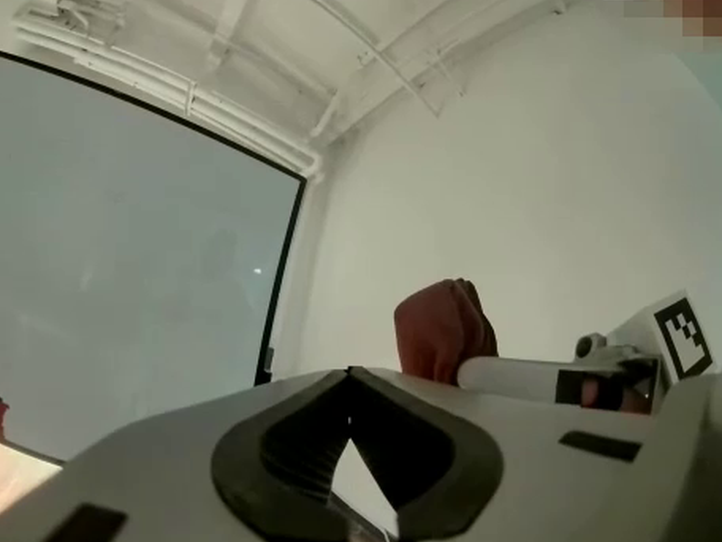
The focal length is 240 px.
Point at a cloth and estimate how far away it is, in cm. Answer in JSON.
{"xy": [444, 330], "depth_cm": 14.0}
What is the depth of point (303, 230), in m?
2.489
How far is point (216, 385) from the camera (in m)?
0.495
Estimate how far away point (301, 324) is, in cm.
228.0
